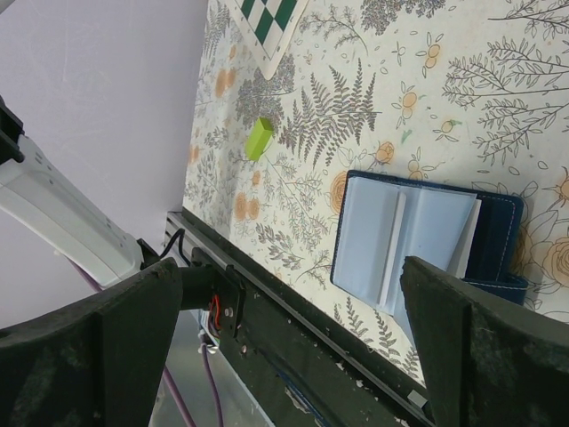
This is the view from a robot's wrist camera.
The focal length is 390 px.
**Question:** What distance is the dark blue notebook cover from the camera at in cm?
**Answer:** Looks like 21.3cm.

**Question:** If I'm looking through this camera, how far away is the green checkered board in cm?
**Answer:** It's about 48.5cm away.

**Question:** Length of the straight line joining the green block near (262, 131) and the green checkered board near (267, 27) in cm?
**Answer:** 14.1cm

